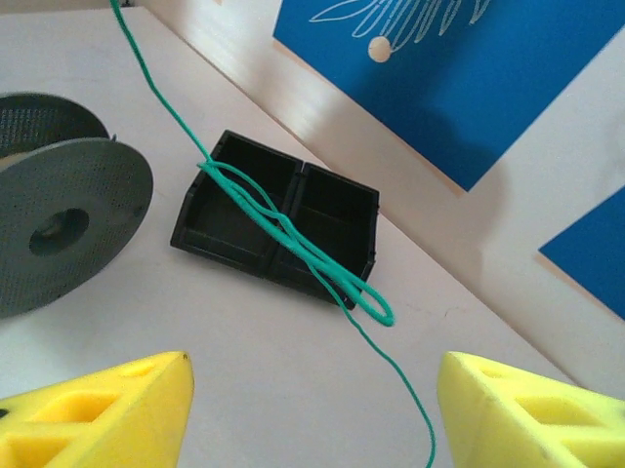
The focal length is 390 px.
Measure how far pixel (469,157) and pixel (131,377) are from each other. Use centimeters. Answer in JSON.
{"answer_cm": 54.8}
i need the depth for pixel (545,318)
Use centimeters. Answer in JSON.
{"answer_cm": 57.3}
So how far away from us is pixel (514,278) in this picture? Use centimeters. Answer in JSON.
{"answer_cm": 57.7}
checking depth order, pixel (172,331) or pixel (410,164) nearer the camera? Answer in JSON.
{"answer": "pixel (172,331)"}
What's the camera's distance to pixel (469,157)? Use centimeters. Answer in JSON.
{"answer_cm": 53.9}
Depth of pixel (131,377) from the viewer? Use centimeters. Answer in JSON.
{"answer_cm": 7.6}
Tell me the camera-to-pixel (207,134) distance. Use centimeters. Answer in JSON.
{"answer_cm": 63.7}
